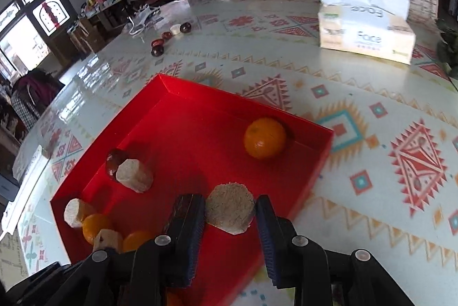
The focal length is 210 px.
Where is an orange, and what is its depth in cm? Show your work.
Pixel: (264, 138)
Edge pixels: (243, 142), (285, 133)
Apparent size = √((285 − 243)² + (142 − 133)²) = 43 px
Physical size ≈ 3.6 cm
Depth = focal length × physical size / apparent size = 210 × 3.6 / 43 = 17.6 cm
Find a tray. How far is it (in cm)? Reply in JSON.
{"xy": [184, 128], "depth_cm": 24.1}
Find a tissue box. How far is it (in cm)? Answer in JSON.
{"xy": [366, 30], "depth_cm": 19.8}
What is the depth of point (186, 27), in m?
0.41
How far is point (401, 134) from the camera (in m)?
0.16
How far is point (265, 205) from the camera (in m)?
0.11
